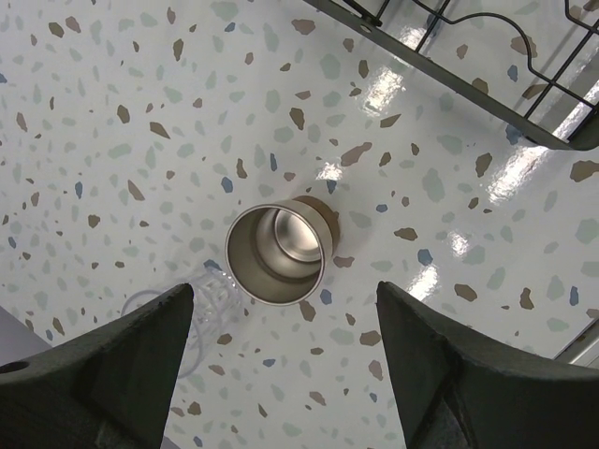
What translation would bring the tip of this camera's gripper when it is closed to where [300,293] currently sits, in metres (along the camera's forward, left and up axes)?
(0.131, -0.005, -0.026)

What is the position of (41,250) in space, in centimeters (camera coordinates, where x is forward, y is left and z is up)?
(45.3, 33.1, -2.8)

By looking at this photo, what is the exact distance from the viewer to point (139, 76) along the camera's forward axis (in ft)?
1.171

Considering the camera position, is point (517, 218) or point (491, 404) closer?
point (491, 404)

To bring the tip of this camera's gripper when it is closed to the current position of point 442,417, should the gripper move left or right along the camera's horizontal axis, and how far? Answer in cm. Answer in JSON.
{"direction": "right", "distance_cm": 3.9}

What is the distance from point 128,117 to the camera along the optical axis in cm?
37.1

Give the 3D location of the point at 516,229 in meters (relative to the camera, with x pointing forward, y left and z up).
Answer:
(0.290, -0.169, -0.002)

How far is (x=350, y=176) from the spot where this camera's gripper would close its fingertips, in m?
0.191

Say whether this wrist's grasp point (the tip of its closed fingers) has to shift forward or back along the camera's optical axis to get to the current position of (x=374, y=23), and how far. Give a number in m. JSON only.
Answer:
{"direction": "forward", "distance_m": 0.082}

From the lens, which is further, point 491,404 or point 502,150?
point 502,150

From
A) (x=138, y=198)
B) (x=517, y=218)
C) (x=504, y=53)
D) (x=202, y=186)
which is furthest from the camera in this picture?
(x=138, y=198)

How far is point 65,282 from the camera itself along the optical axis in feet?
1.490

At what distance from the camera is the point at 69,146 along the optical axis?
40.3cm

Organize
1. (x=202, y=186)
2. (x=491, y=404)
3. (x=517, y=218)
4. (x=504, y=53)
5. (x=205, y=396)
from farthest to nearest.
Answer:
(x=205, y=396) → (x=202, y=186) → (x=517, y=218) → (x=504, y=53) → (x=491, y=404)

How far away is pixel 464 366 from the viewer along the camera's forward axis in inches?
2.80

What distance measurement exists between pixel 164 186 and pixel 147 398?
1.009 feet

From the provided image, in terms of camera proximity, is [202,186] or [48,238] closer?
[202,186]

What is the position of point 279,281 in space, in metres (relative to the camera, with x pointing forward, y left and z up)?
(0.311, 0.022, -0.046)

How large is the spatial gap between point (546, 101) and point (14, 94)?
0.528 m

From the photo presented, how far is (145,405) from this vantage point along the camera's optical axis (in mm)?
101

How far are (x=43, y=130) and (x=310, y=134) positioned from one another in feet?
1.030

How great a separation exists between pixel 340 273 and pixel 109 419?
27.2cm

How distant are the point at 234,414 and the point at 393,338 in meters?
0.368

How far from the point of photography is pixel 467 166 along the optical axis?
0.290 meters

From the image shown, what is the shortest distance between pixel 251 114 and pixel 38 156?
0.275m

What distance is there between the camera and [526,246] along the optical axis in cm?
29.1

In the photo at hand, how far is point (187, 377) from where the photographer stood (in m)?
0.430
